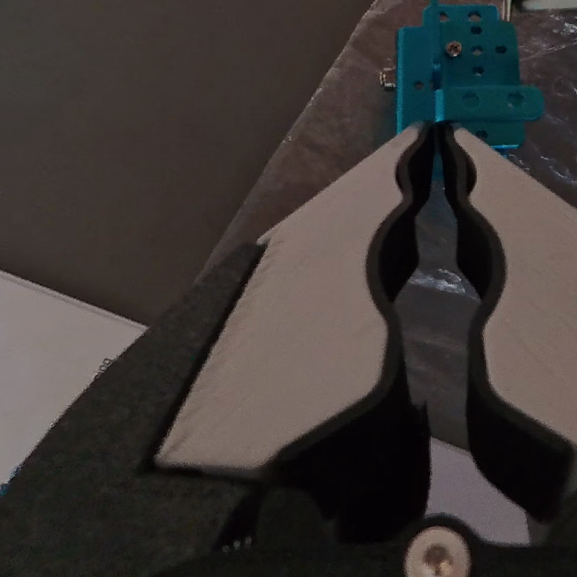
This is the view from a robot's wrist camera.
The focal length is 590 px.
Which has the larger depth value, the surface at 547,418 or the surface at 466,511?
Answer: surface at 466,511
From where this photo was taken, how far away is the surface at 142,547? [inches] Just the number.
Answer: 2.6
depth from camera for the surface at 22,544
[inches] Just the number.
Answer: 2.8
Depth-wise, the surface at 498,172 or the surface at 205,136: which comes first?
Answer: surface at 498,172
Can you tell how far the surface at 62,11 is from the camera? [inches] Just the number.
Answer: 8.0
